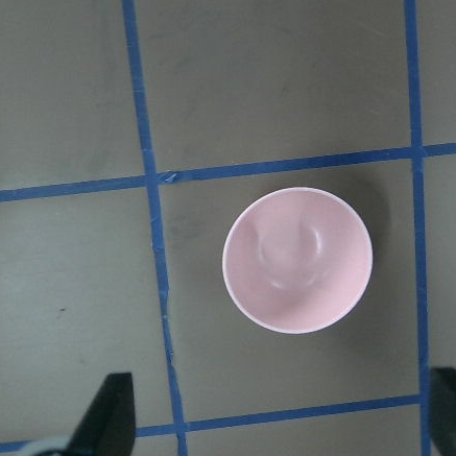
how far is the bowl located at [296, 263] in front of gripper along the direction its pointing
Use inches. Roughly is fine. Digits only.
11
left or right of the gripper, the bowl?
right
